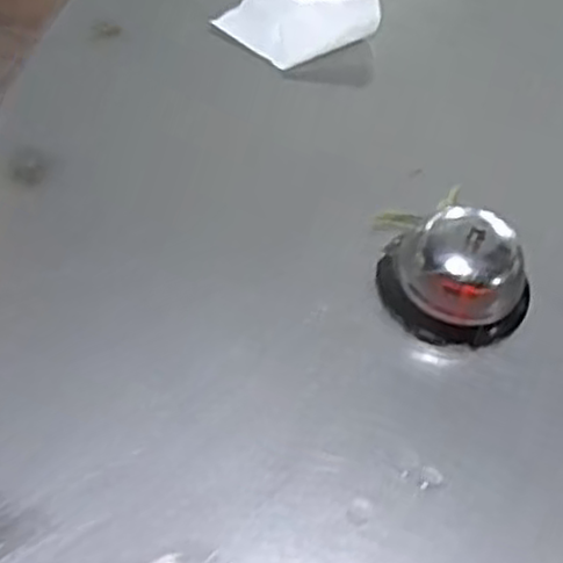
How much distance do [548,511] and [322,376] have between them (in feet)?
0.41

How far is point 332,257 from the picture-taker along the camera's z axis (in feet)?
1.52

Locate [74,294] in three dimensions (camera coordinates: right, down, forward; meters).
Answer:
(-0.108, 0.007, 0.434)

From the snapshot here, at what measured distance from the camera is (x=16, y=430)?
38.9 cm

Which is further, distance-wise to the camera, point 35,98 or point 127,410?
point 35,98

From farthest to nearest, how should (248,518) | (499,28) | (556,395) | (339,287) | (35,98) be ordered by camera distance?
(499,28) > (35,98) > (339,287) > (556,395) > (248,518)

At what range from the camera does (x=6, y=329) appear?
1.372 feet

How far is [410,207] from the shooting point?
494 millimetres

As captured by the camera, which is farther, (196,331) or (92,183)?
(92,183)

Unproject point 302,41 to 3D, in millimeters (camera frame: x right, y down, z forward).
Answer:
(15, -167, 579)

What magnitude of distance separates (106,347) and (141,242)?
0.230 ft

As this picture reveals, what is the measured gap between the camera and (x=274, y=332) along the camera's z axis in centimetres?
43.0

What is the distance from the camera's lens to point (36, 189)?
0.48 metres

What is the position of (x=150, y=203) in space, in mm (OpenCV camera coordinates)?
(-75, -44, 476)

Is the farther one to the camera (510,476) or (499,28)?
(499,28)

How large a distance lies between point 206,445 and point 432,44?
1.128 feet

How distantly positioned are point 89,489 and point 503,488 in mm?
190

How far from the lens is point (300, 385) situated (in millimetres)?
413

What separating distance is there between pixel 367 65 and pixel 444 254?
19.8 centimetres

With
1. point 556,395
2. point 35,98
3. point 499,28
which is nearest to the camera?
point 556,395

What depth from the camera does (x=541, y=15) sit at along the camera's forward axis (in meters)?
0.61

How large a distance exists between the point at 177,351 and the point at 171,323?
0.02 metres

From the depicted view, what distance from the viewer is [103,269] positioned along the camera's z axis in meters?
0.45
